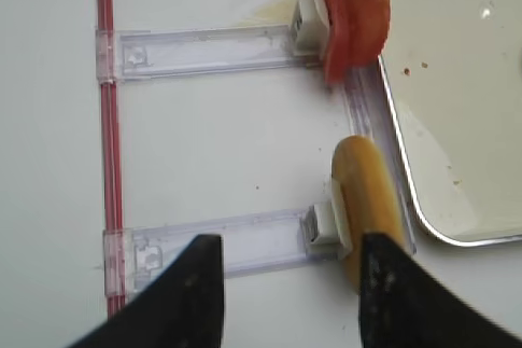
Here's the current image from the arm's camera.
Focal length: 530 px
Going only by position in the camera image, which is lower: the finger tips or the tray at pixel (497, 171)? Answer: the finger tips
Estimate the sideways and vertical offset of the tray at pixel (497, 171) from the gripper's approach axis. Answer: right by 14.4 cm, down by 7.6 cm
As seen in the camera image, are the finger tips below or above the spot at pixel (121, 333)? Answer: above
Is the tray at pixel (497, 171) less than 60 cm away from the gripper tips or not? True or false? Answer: true
